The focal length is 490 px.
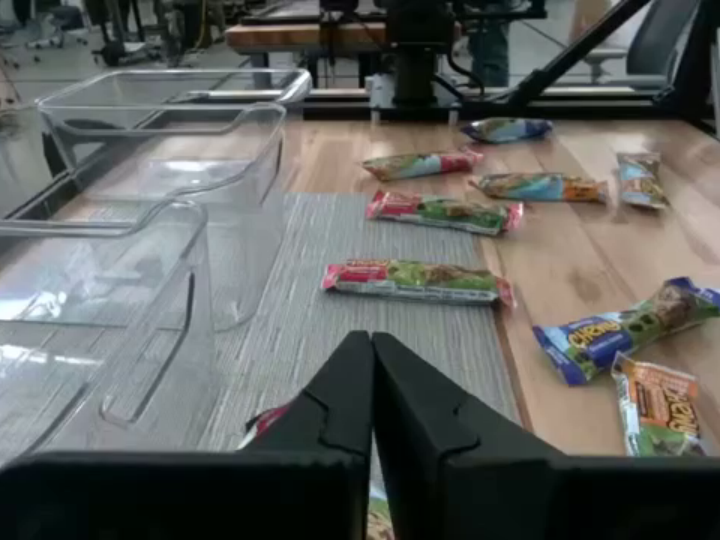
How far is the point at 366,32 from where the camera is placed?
158.4cm

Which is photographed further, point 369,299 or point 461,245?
point 461,245

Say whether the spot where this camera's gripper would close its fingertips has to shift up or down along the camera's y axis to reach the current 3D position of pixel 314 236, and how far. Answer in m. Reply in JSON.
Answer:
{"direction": "up", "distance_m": 0.049}

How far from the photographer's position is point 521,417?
257 millimetres

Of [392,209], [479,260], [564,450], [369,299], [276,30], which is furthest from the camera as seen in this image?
[276,30]

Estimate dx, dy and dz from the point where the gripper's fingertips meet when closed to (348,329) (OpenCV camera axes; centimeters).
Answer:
(-1.1, 1.8, 20.6)

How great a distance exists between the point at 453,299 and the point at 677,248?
20.2 centimetres

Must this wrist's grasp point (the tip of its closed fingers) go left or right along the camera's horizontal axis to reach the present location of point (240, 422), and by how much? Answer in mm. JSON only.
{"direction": "left", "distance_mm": 67}

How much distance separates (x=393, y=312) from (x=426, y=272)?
1.47 inches

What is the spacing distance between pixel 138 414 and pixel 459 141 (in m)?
0.499

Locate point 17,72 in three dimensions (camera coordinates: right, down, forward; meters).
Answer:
(-3.221, -1.855, 4.357)

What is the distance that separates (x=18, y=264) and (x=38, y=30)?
5.595 meters

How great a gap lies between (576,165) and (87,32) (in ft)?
19.338

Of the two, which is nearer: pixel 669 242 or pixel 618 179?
pixel 669 242

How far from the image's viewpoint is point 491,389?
27.4 cm

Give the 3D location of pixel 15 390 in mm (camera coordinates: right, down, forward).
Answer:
(-201, 70, 269)

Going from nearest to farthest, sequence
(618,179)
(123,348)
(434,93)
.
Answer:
(123,348) < (618,179) < (434,93)

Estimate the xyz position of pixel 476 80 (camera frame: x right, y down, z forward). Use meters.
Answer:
(0.178, -0.292, 0.760)

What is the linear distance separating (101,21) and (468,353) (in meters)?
5.772

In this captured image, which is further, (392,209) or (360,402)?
(392,209)

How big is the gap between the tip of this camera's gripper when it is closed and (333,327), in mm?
209

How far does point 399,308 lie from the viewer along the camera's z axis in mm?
334

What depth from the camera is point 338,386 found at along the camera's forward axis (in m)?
0.078

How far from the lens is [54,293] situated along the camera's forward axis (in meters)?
0.351

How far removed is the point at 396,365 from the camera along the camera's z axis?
0.288 feet

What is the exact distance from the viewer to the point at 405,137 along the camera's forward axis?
63.0cm

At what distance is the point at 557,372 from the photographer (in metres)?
0.284
